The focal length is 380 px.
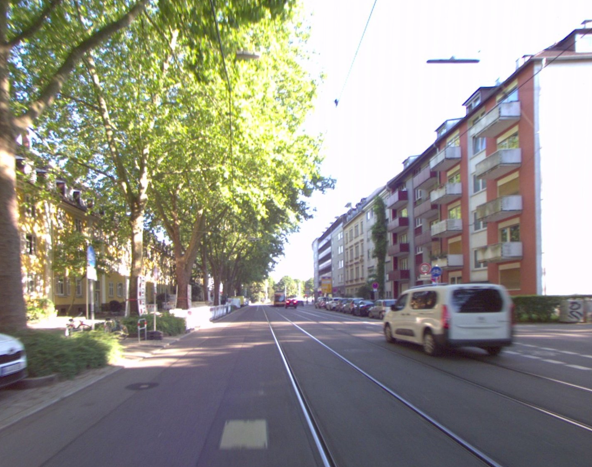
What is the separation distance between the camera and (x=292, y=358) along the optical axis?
9.91 m

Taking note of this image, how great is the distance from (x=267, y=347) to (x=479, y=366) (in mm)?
6282

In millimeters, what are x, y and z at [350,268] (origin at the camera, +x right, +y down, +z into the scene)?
(9047, 6328, 67977)

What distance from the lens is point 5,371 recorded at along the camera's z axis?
510 centimetres

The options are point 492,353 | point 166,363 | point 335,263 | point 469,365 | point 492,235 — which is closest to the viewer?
point 492,353

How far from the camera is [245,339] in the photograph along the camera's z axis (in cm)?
1491

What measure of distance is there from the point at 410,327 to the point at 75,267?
91.3ft

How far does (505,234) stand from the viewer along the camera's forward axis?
26682 mm

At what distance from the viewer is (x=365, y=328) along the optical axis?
63.7 feet

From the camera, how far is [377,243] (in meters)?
49.5

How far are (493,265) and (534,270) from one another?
152 inches

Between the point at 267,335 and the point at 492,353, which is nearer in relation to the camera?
the point at 492,353

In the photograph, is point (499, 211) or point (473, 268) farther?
point (473, 268)

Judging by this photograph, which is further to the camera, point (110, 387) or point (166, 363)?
point (166, 363)

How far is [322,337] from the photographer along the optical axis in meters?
15.3

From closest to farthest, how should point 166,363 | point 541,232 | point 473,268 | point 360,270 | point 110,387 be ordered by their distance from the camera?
point 110,387 < point 166,363 < point 541,232 < point 473,268 < point 360,270

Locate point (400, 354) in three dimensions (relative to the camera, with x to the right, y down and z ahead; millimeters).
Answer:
(2897, 3436, 10712)

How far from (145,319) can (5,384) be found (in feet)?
37.4

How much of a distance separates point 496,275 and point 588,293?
484 cm

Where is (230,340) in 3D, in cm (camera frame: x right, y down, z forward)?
(-265, 423, 1439)

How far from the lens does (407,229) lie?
4352 centimetres

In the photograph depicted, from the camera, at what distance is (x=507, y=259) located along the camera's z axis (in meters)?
24.1

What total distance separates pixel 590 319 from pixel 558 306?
1427 mm
